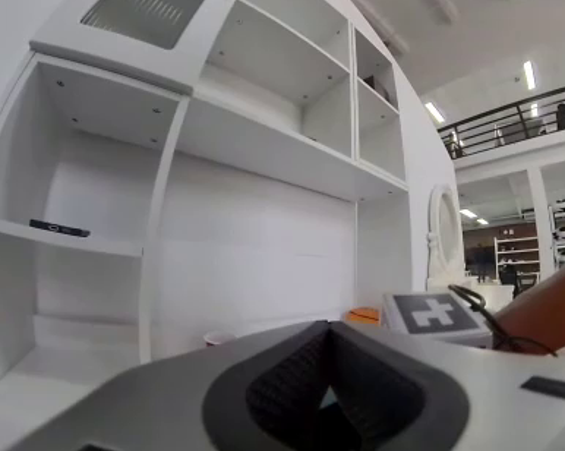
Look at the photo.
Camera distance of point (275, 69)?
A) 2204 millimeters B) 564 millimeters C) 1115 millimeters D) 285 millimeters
B
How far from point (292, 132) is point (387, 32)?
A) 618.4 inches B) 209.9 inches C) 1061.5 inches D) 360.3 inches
B
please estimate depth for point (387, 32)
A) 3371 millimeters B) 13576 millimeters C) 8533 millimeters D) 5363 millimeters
A
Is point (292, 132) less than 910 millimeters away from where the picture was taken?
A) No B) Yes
B
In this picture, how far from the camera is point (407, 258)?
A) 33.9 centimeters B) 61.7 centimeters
B
